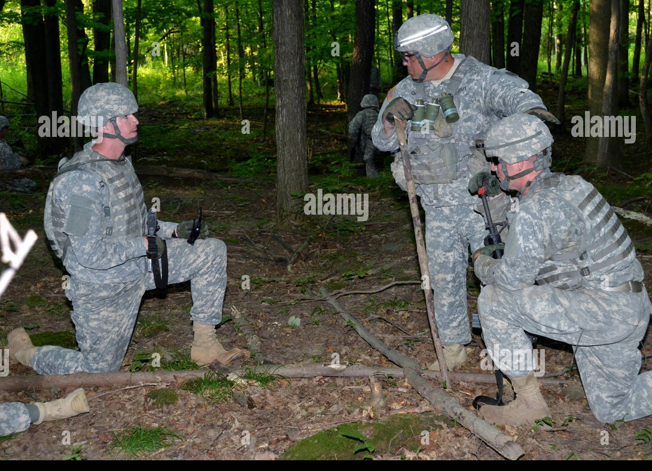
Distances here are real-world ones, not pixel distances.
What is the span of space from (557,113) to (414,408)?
16590 mm

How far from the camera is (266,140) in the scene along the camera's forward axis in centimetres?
1841

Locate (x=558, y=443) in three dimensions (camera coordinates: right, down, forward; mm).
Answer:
(1445, 1293, 3651)

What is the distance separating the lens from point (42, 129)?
13974 mm

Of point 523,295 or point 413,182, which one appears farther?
point 413,182

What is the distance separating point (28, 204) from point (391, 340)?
817 centimetres

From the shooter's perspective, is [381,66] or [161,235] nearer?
[161,235]

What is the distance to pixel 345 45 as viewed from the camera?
17.2 meters

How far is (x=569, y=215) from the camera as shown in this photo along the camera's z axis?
3506 millimetres

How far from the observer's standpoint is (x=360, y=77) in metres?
13.4

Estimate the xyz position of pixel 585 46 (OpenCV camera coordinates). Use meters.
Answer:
(12.77, -9.32, 28.89)

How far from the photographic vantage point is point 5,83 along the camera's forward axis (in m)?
26.8

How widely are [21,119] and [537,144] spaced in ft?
73.9

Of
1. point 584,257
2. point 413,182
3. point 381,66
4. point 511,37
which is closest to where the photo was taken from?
point 584,257

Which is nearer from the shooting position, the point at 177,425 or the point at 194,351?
the point at 177,425

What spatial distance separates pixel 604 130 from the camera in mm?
10633

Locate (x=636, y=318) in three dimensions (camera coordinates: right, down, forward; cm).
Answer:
(188, 50, 356)

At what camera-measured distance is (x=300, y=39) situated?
810 cm

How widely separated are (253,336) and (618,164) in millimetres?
8959

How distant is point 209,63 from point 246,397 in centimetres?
1786

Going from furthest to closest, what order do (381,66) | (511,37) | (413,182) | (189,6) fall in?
(381,66) > (189,6) > (511,37) > (413,182)

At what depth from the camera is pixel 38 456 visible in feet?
12.5
